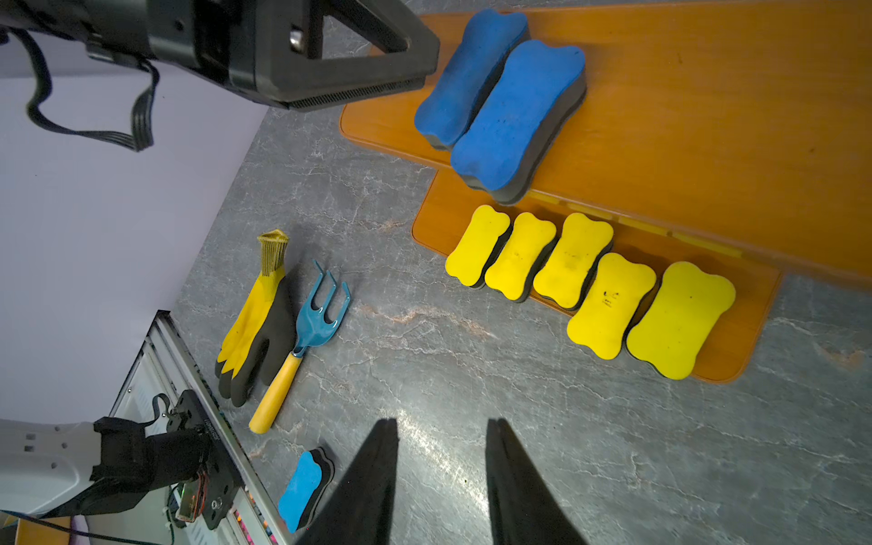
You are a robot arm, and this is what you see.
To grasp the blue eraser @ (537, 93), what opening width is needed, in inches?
Roughly 1.5 inches.

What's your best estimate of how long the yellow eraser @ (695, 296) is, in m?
Roughly 0.068 meters.

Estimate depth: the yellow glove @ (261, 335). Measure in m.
Roughly 0.398 meters.

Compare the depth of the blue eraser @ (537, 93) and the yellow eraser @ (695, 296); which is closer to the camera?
The blue eraser.

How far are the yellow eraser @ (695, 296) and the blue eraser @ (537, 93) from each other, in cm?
Roughly 17.1 centimeters.

